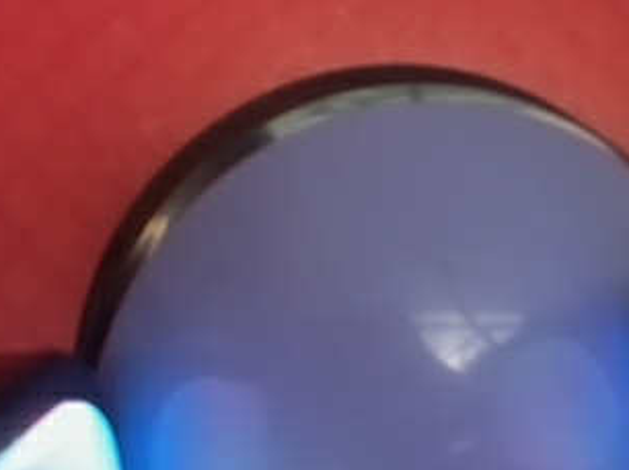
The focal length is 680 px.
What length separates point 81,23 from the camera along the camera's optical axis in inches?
3.90

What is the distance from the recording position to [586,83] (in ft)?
0.330

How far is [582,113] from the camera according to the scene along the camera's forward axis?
0.101m

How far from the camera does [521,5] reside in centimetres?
10.0

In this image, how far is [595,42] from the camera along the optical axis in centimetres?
10.0

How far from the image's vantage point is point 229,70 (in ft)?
0.327

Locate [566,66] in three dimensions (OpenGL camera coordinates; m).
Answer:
(0.039, 0.026, -0.101)

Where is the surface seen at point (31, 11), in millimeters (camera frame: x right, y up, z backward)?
(-42, 32, -99)

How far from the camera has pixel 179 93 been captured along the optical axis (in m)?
0.100

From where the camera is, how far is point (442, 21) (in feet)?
0.327

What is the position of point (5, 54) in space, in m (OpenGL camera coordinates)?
(-0.045, 0.026, -0.099)

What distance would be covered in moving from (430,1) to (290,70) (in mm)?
24

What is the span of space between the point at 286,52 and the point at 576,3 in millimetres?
46

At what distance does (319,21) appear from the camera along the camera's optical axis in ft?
0.327
